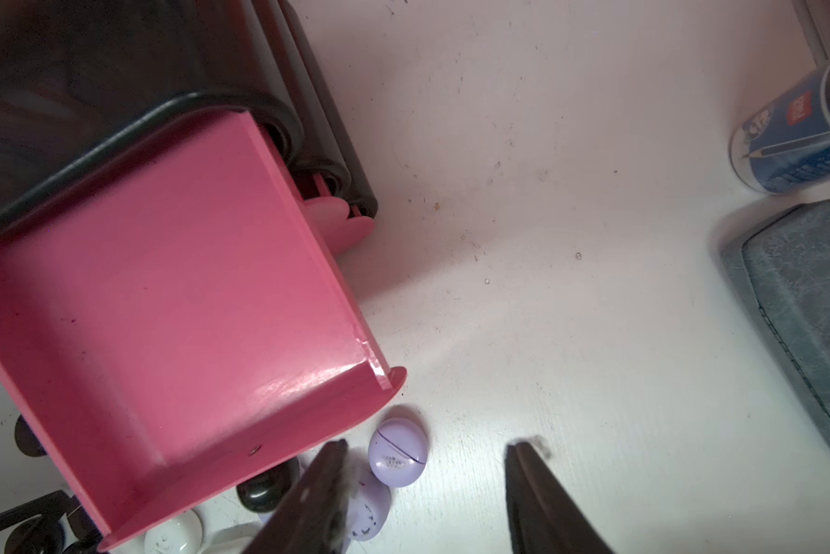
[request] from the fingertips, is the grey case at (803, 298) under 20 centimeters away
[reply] No
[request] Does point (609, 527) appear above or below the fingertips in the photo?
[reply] Below
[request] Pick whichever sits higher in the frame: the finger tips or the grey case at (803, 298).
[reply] The grey case at (803, 298)
